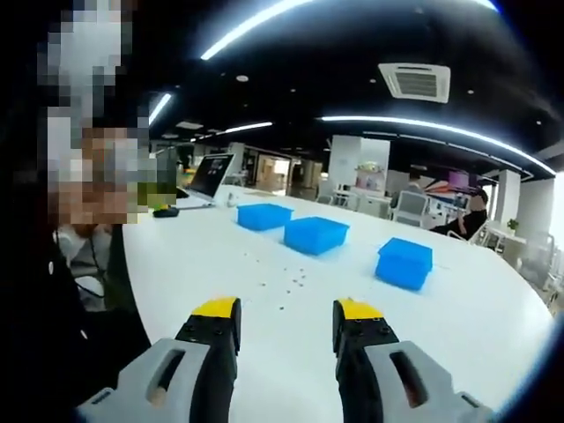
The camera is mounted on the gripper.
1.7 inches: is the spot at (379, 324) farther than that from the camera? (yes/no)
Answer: yes
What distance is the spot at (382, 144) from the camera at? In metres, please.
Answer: 3.753 metres
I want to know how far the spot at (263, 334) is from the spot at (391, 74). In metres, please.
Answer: 2.714 metres
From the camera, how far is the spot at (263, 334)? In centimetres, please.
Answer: 17.9 centimetres
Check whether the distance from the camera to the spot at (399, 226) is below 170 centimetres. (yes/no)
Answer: yes
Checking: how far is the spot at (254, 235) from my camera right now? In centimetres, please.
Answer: 50.4 centimetres
